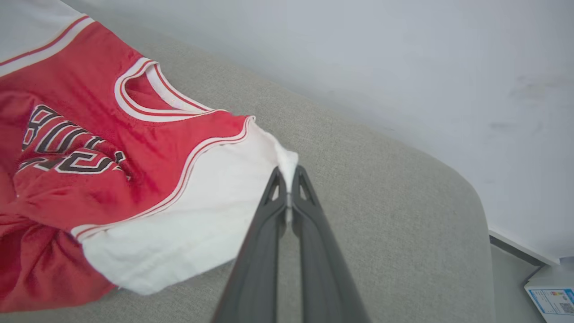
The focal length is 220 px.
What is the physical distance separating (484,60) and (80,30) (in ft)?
2.058

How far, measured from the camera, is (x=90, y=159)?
0.699 feet

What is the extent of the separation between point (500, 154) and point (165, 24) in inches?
36.81

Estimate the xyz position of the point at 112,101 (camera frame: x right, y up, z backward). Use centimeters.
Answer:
(-20.8, 7.0, -25.6)

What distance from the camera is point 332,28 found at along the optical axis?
0.446 meters

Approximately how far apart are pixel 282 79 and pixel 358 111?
22.0cm

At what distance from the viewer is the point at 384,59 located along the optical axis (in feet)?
1.470

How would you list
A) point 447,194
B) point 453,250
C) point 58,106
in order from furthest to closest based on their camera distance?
point 447,194 → point 453,250 → point 58,106

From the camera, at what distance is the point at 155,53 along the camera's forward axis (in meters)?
0.376

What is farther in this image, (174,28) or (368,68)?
(174,28)

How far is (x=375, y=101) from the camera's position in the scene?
1.726 ft

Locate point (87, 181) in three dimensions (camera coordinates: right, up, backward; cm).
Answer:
(-18.2, -2.0, -19.4)

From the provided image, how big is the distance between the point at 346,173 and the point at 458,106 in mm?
339

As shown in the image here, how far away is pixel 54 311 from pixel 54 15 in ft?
1.086

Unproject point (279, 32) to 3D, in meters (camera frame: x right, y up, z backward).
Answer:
(-0.013, 0.292, -0.499)

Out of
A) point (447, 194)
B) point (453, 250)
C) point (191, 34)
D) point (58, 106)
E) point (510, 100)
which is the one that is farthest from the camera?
point (191, 34)

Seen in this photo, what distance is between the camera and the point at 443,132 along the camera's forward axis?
0.508 metres

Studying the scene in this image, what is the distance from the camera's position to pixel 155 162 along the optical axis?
0.219 meters

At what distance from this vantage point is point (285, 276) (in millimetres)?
224

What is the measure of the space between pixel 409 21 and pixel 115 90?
1.570ft

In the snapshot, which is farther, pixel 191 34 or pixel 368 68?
pixel 191 34

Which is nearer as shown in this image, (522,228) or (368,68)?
(368,68)

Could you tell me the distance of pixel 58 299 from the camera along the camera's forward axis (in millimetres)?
162
